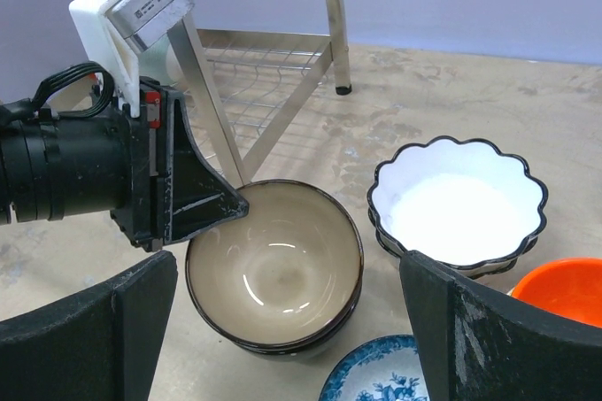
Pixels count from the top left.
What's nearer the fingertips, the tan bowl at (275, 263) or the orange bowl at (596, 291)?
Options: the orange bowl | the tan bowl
the tan bowl
